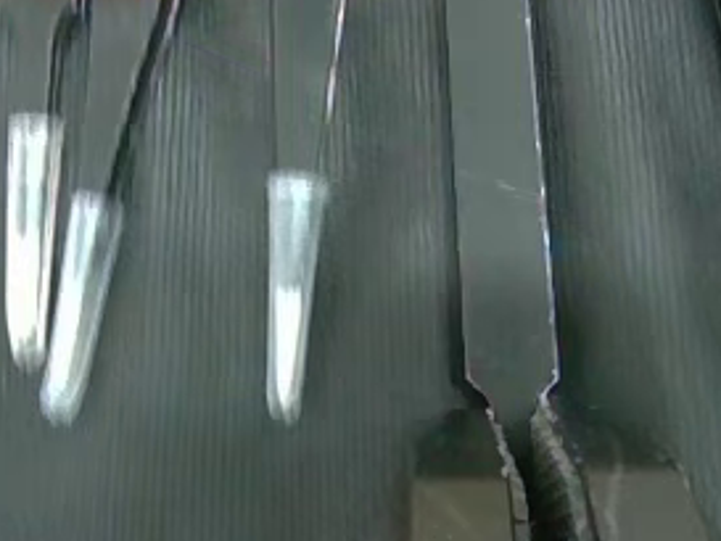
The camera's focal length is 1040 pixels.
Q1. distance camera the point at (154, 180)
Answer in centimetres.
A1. approximately 11.3 centimetres

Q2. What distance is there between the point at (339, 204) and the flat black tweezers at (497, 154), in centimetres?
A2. approximately 1.7 centimetres

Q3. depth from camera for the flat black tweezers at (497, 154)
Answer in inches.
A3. approximately 4.2 inches

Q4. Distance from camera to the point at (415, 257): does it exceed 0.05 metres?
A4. yes

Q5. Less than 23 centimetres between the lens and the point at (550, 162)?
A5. yes

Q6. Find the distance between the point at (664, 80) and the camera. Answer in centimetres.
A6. approximately 10.7 centimetres

